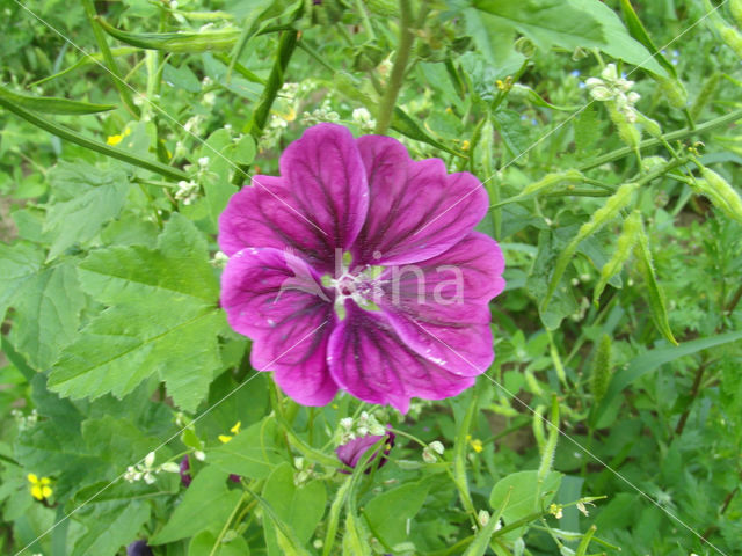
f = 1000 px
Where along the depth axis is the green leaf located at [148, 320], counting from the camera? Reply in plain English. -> Relative to the camera, the green leaf located at [148, 320] sits at a depth of 212 millimeters.
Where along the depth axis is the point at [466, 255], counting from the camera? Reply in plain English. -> Relative to the camera, the point at [466, 255] sits at a depth of 204 millimeters.
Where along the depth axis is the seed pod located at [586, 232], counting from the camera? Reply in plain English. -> Relative to the camera, the seed pod located at [586, 232] sits at a depth of 201 millimeters.
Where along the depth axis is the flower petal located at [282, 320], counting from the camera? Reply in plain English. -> Relative to the camera, the flower petal located at [282, 320] sits at a depth of 197 millimeters.
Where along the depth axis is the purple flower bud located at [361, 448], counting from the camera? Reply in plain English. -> Relative to the camera, the purple flower bud located at [361, 448] sits at a depth of 241 millimeters.
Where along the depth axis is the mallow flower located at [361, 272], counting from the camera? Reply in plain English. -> Relative to the camera, the mallow flower located at [361, 272] sits at a depth of 214 millimeters.
